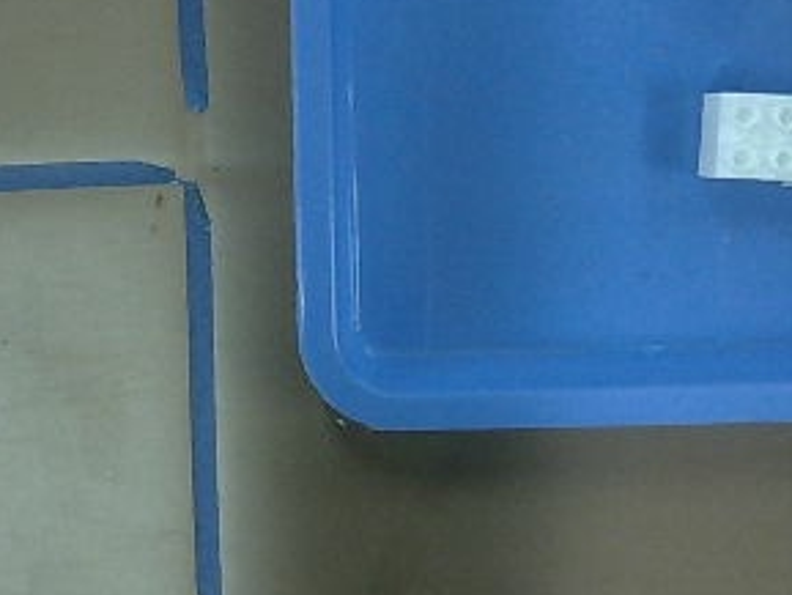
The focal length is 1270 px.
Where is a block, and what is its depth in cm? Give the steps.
Position in the image: (752, 132)
Opposite edges: (749, 180), (755, 95)
Apparent span = sqrt((755 - 749)^2 + (180 - 95)^2) = 85 px
Real span ≈ 3.2 cm
Depth = focal length * real span / apparent span = 1270 * 3.2 / 85 = 47.8 cm
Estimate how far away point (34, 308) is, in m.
0.508
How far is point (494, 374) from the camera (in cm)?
49.2
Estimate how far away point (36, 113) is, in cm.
50.2
